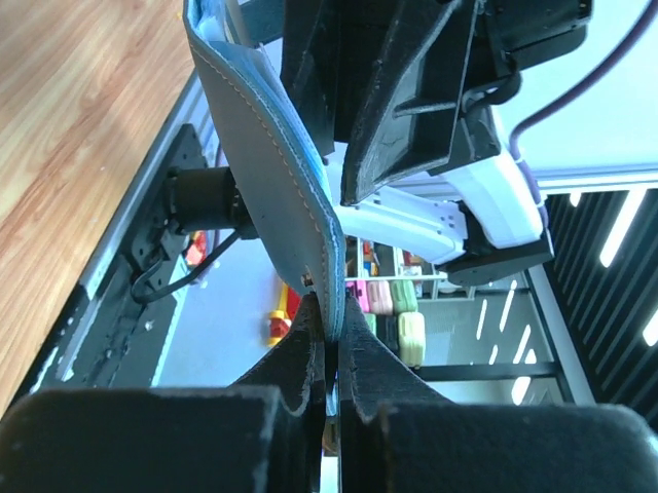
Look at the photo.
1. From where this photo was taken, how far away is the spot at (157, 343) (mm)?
403
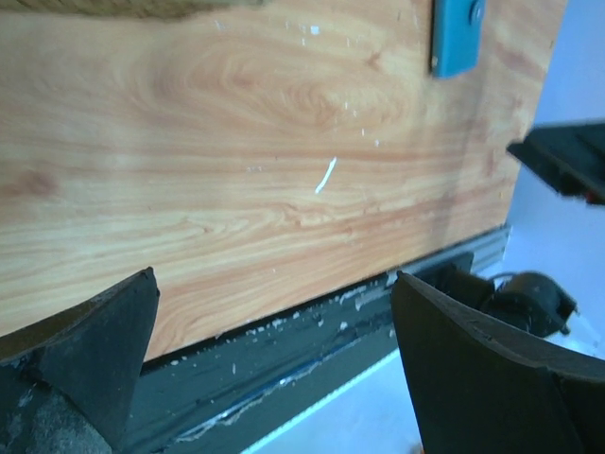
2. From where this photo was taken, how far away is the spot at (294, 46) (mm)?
265
